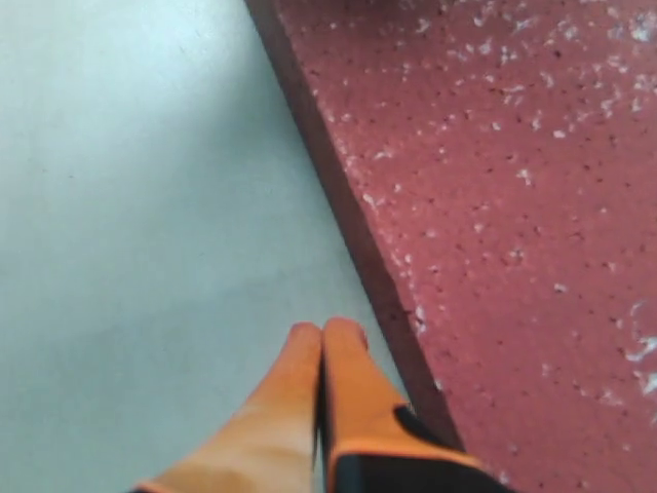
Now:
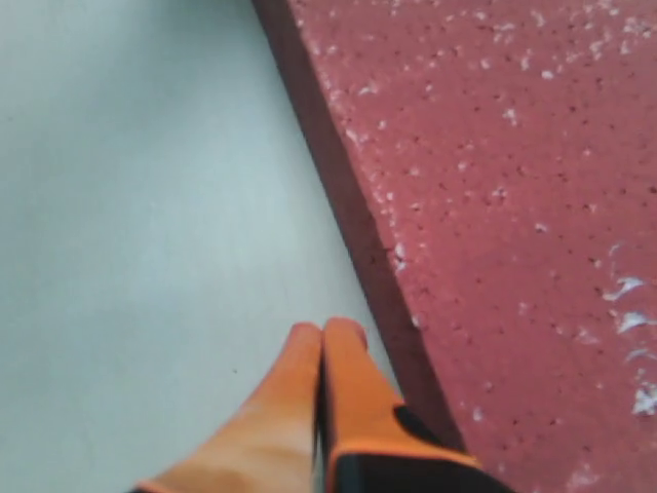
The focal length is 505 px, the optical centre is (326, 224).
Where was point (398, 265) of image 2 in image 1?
[419, 328]
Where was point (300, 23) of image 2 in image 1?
[315, 92]
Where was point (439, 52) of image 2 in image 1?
[451, 116]
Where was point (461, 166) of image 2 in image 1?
[477, 227]
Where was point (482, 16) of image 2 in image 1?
[492, 79]
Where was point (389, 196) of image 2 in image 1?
[407, 258]
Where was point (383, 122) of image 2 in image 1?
[398, 186]
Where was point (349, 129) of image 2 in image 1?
[366, 194]
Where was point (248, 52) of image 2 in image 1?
[266, 114]
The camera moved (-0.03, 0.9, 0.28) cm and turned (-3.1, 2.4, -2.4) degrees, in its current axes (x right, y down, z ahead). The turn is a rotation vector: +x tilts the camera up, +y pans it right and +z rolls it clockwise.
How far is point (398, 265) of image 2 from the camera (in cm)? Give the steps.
Match in image 1: (419, 328)
Lens distortion: small
With the camera's turn undone = (419, 328) rotated by (3.1, -2.4, 2.4) degrees = (393, 303)
Parallax in y = 303 - 265 = 38 px
Pixels from centre = 303 - 224 = 79 px
Depth = (focal length * move down - pixels from centre * move ahead) / parallax = (505 * 0.9 - 79 * 0.28) / 38 = (454.5 - 22.12) / 38 = 432.38 / 38 = 11.4 cm
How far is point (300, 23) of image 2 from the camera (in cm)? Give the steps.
Match in image 1: (315, 92)
Lens distortion: small
With the camera's turn undone = (315, 92) rotated by (3.1, -2.4, 2.4) degrees = (300, 61)
Parallax in y = 61 - 23 = 38 px
Pixels from centre = 61 - 224 = -163 px
Depth = (focal length * move down - pixels from centre * move ahead) / parallax = (505 * 0.9 - (-163) * 0.28) / 38 = (454.5 - (-45.64)) / 38 = 500.14 / 38 = 13.2 cm
